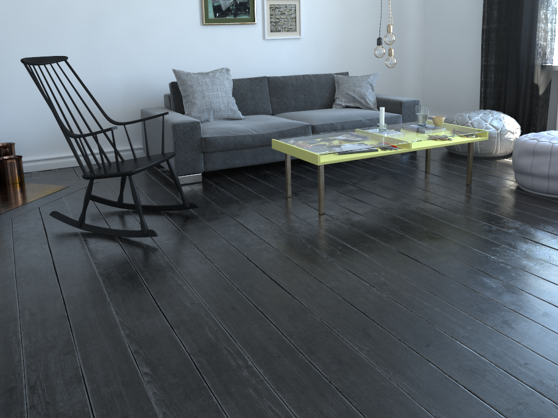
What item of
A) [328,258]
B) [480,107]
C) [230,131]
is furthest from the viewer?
[480,107]

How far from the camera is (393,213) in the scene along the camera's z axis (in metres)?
3.32

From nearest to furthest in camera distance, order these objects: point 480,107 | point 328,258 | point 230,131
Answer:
point 328,258 → point 230,131 → point 480,107

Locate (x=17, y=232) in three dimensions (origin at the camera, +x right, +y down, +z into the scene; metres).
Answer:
(-1.53, 0.13, 3.17)

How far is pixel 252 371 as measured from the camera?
185 centimetres

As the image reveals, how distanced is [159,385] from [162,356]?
16 cm

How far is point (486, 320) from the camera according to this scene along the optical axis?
211cm

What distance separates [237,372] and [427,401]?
60 centimetres

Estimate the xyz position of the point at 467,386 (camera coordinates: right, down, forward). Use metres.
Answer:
(0.58, 0.55, 1.75)

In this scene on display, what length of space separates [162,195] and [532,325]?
2552 millimetres

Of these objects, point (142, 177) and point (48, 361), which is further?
point (142, 177)

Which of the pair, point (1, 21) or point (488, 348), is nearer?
point (488, 348)

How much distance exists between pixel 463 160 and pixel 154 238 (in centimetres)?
284

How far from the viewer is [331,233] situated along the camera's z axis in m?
3.02

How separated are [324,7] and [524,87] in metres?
2.14

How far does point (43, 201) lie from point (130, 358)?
2.20 m

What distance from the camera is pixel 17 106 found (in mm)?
4412

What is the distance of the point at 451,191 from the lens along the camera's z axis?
373 centimetres

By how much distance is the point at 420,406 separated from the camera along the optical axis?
1.67 m

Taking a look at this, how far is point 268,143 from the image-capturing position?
4.27 metres

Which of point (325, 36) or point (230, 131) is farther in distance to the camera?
point (325, 36)

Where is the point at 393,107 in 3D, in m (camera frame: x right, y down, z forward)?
(1.07, -0.94, 4.92)

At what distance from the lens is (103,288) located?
8.07 feet
